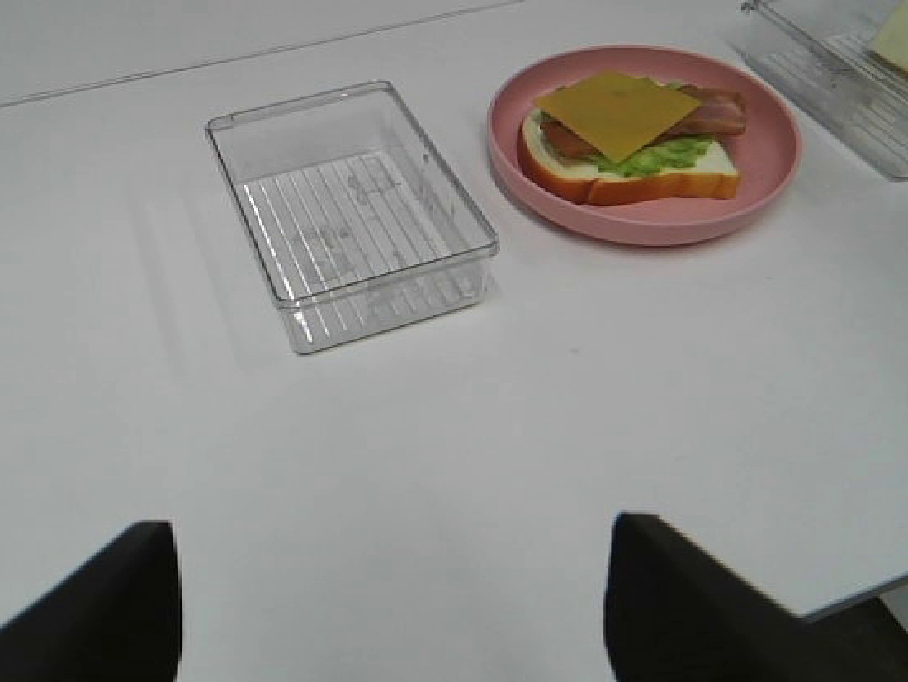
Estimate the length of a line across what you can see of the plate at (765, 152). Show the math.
Actual size ~ 20.4 cm
Edge pixels: (490, 136), (799, 155)
Apparent size = sqrt((799 - 490)**2 + (155 - 136)**2) = 310 px
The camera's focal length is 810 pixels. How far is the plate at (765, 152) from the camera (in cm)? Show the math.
Distance = focal length * actual size / apparent size = 810 * 20.4 / 310 = 53.3 cm
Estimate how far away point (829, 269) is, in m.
0.511
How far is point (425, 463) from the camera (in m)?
0.424
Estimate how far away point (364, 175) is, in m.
0.584
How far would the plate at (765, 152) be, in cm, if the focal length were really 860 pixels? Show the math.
Distance = focal length * actual size / apparent size = 860 * 20.4 / 310 = 56.6 cm
